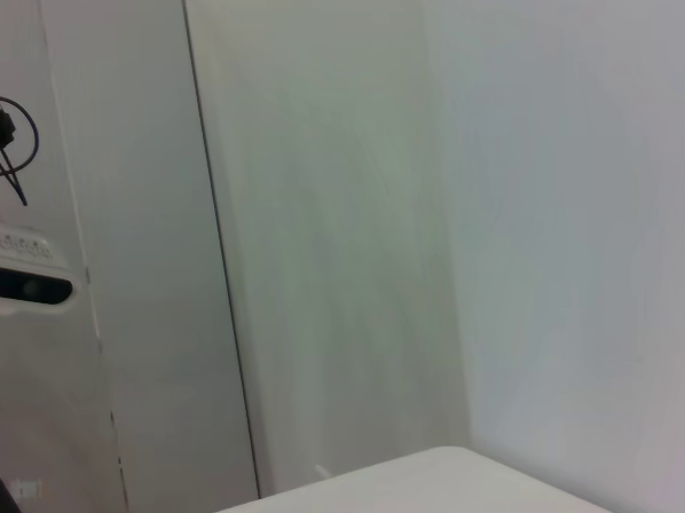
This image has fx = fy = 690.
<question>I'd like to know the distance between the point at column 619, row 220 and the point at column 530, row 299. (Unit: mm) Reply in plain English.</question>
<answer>The straight-line distance between the point at column 619, row 220 and the point at column 530, row 299 is 125 mm.</answer>
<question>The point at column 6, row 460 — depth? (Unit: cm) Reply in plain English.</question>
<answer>The distance from the camera to the point at column 6, row 460 is 167.0 cm.</answer>
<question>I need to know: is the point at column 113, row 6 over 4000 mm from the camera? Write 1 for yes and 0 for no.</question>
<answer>0</answer>
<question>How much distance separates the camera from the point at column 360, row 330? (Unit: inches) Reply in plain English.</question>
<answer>In this image, the depth of the point at column 360, row 330 is roughly 50.7 in.</answer>
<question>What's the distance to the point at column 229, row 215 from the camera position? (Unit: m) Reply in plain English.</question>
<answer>The point at column 229, row 215 has a depth from the camera of 1.778 m.</answer>
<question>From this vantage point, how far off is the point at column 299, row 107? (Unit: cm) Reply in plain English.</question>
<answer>The depth of the point at column 299, row 107 is 135.8 cm.</answer>
